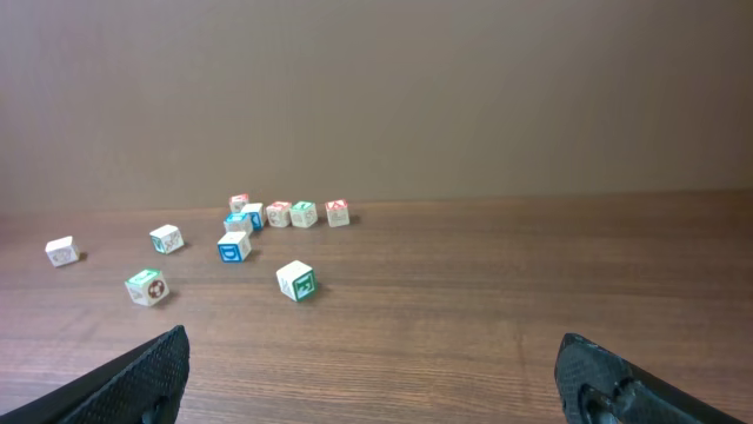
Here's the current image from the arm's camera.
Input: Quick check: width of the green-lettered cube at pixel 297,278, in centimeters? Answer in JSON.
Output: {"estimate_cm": 4.2}
